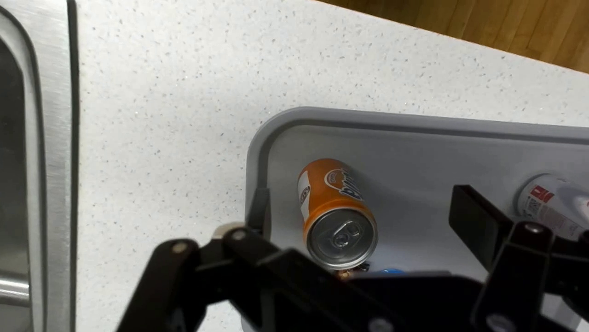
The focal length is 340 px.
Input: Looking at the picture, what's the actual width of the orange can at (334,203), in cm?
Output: The orange can at (334,203) measures 5.0 cm across.
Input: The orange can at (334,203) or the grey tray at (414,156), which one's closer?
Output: Between the grey tray at (414,156) and the orange can at (334,203), the lens is nearest to the orange can.
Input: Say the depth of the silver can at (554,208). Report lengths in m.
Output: In this image, the depth of the silver can at (554,208) is roughly 0.316 m.
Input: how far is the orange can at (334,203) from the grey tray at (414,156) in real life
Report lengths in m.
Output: The distance separating the grey tray at (414,156) and the orange can at (334,203) is roughly 0.140 m.
